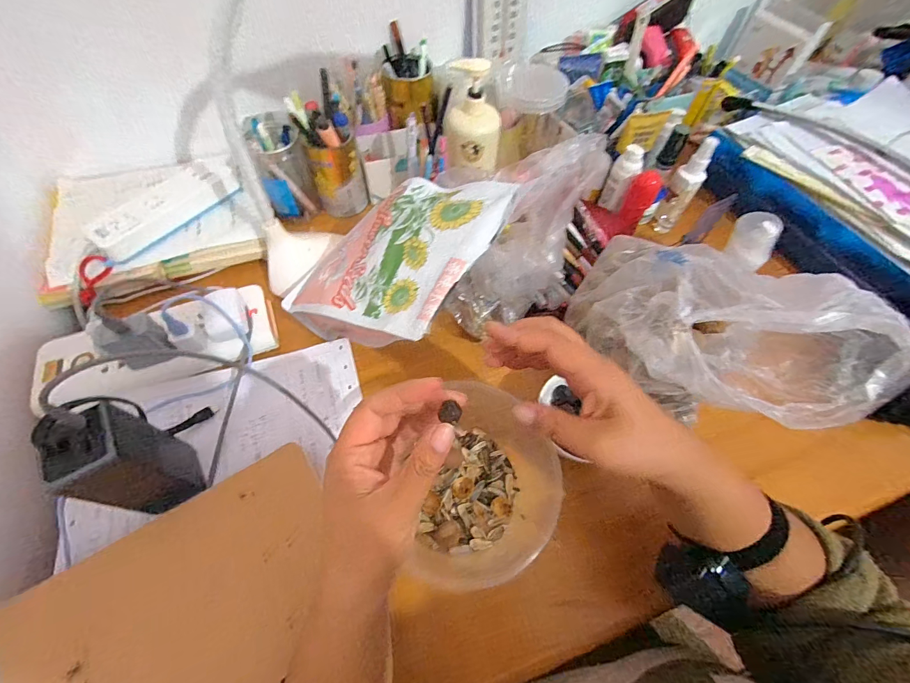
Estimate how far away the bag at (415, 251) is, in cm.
38.8
